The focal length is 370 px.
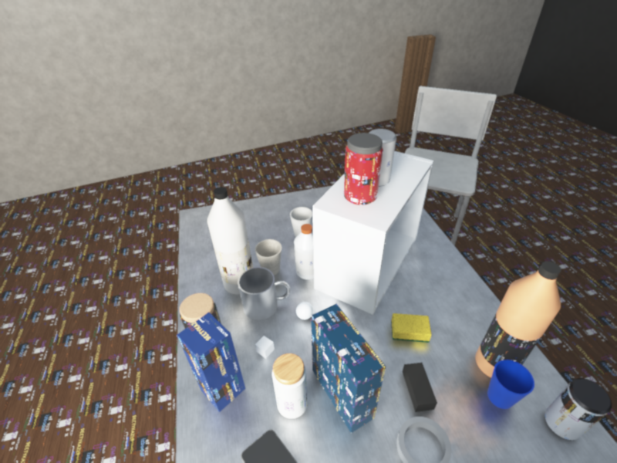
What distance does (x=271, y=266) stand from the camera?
1030mm

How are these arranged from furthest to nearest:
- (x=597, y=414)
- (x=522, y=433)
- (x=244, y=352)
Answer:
1. (x=244, y=352)
2. (x=522, y=433)
3. (x=597, y=414)

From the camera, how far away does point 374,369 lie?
2.030 feet

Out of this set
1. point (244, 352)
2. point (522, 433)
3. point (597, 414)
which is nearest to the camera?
point (597, 414)

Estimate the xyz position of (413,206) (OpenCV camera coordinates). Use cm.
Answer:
(30.9, -7.3, 108.5)

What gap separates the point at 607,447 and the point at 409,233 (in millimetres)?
656

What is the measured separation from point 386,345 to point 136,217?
230.7 cm

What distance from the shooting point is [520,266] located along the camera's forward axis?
2.217m

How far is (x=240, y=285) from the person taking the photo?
92.5cm

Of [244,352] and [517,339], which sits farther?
[244,352]

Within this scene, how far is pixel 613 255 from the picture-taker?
2.274 meters

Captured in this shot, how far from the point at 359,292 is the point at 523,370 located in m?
0.378

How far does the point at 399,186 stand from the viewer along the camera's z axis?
2.947ft

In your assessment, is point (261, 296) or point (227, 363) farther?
point (261, 296)

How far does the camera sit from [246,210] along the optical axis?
1.299 m

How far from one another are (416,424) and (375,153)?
54.7cm

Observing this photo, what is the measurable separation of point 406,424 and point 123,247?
7.289 feet

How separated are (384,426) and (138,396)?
4.416ft

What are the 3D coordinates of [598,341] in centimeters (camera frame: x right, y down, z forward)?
(143.1, 54.2, 182.5)

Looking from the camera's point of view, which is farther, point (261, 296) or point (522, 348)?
point (261, 296)

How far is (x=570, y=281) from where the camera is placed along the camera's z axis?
2122mm

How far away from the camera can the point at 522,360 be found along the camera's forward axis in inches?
29.98

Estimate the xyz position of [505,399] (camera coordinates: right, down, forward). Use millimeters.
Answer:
(390, 332, 733)
